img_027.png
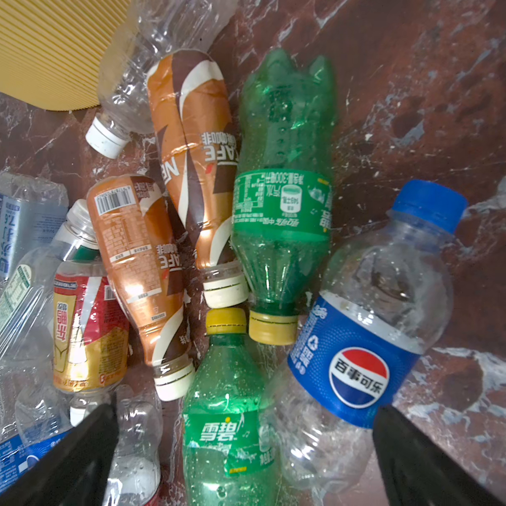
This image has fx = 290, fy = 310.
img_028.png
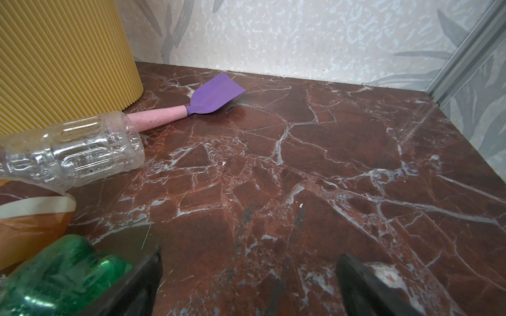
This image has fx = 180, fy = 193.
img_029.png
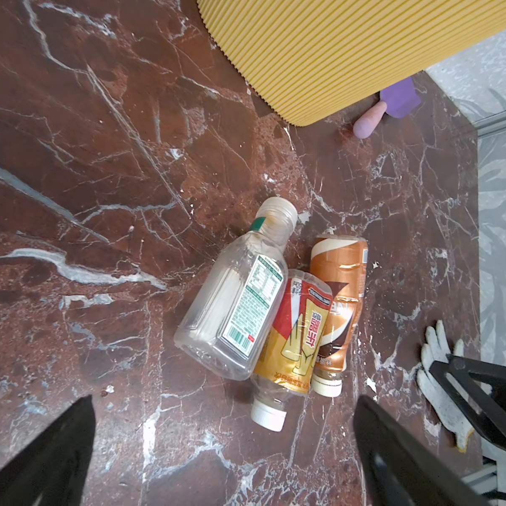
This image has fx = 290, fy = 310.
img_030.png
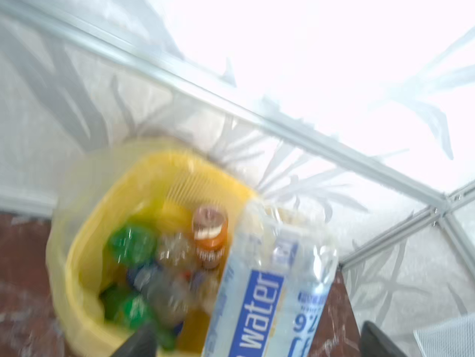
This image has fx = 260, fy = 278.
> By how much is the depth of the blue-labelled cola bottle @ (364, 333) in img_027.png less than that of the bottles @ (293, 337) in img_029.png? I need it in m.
0.120 m
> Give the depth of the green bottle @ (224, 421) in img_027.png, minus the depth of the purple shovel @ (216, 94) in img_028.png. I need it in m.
-0.114 m
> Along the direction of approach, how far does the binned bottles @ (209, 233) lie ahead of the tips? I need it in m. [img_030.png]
About 0.277 m
